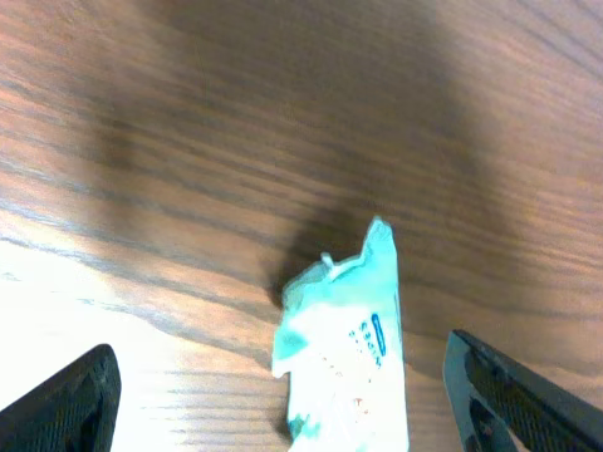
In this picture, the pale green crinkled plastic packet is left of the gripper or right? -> right
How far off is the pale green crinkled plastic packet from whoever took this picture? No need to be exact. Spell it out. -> six inches
